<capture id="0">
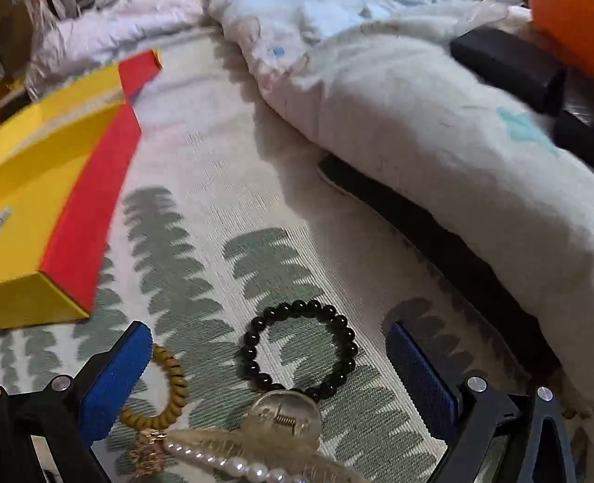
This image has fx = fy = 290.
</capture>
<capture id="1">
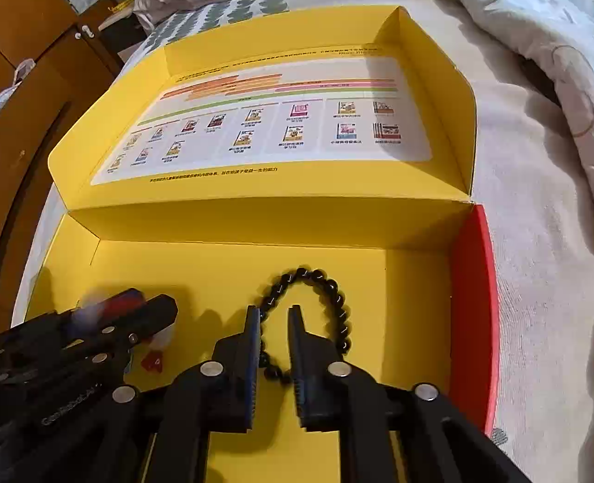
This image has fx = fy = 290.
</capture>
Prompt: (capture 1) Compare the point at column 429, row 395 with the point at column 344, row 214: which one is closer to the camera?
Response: the point at column 429, row 395

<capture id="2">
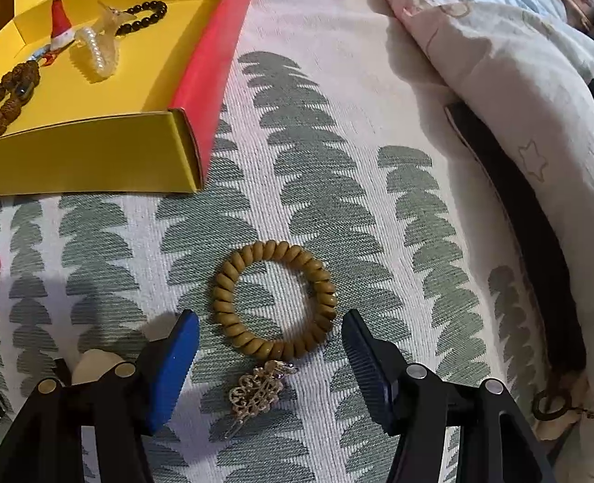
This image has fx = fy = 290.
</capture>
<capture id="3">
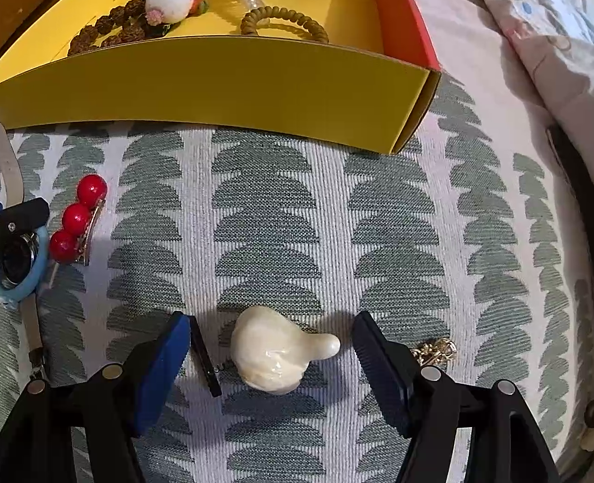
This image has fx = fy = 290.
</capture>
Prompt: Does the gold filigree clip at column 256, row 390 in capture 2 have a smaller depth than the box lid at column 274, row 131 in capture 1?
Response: yep

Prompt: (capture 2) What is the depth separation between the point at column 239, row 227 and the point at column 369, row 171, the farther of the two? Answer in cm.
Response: about 2.3 centimeters

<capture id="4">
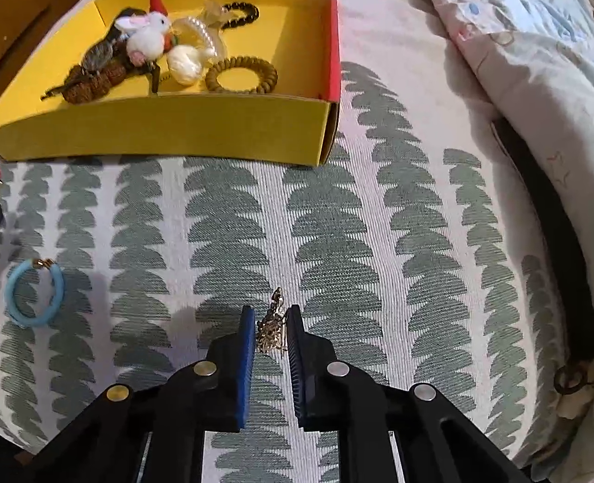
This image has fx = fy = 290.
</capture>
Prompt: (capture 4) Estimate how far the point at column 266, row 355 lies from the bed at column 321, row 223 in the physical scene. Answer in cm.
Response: about 8.5 centimeters

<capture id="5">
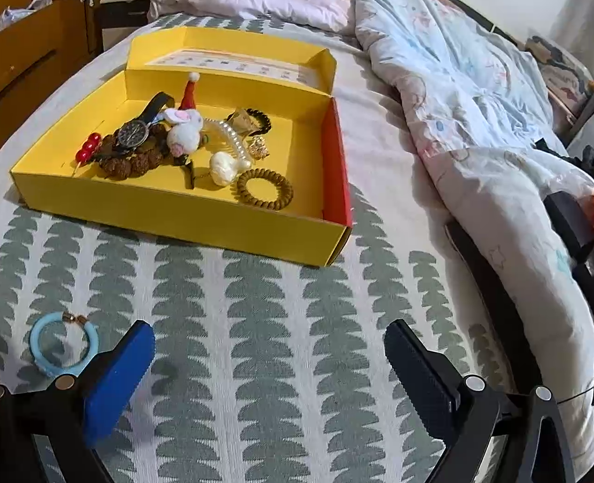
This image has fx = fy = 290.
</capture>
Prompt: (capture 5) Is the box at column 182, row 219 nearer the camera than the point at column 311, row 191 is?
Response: yep

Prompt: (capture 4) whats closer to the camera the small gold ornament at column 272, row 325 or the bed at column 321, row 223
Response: the small gold ornament

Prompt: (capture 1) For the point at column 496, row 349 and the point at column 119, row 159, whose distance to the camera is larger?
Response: the point at column 119, row 159

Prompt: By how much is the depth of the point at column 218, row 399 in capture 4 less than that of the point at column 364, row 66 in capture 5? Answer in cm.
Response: 58.3 centimeters

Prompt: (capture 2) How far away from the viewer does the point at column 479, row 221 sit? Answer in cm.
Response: about 18.1 centimeters

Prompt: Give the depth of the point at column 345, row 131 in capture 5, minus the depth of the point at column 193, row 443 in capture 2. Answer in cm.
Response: 30.3 centimeters

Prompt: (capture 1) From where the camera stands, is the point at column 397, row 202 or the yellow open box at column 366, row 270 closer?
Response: the point at column 397, row 202

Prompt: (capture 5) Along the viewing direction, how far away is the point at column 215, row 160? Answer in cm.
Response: about 25.0 centimeters

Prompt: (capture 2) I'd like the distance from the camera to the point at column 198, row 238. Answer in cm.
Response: about 13.2 centimeters

